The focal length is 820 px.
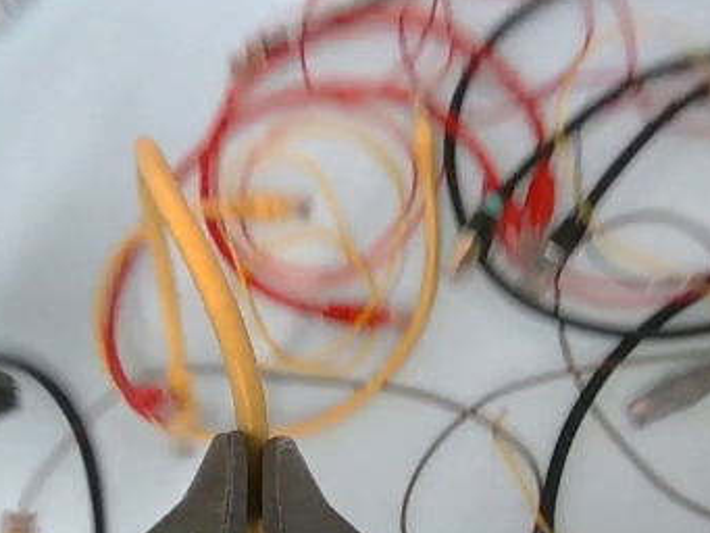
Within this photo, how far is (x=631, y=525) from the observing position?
0.354m

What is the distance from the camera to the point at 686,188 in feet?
1.353

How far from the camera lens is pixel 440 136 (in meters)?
0.452

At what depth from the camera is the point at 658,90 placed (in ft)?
1.420

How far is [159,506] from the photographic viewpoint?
0.396 m

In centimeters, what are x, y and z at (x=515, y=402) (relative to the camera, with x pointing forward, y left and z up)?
(38.5, -7.4, -6.4)

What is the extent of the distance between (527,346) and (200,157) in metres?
0.211

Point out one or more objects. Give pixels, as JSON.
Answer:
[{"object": "yellow cable", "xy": [207, 284]}]

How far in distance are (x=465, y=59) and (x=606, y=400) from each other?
0.201m

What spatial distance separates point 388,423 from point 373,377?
0.077 feet

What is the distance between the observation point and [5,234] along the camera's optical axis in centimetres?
48.5

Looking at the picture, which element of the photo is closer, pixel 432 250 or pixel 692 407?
pixel 692 407

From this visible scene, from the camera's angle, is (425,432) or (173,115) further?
(173,115)

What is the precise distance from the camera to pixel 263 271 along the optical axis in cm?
43.8

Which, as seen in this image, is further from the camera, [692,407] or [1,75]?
[1,75]

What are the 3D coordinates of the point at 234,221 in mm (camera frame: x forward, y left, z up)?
(453, 68, 24)

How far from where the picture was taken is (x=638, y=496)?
35.9cm

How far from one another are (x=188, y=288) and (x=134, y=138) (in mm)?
110
